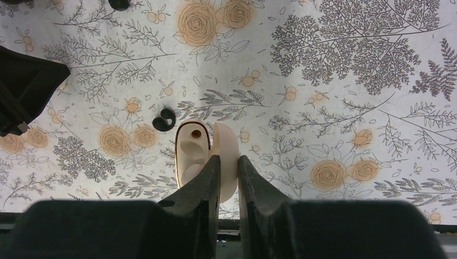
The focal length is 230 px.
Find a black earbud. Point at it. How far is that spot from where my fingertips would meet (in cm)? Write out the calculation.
Where the fingertips would meet: pixel (229, 160), depth ≈ 14.9 cm
Black earbud: pixel (160, 125), depth ≈ 26.5 cm
Ahead = object depth - fingertip depth = 26.5 - 14.9 = 11.6 cm
Right of the fingertips ≈ -7.9 cm
Down from the fingertips ≈ -2.6 cm
Distance = √(ahead² + right² + down²) = √(11.6² + (-7.9)² + (-2.6)²) = 14.3 cm
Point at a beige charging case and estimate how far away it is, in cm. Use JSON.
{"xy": [194, 151], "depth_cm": 15.4}
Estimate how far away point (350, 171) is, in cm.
26.6
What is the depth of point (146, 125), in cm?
27.7
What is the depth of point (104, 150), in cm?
29.3
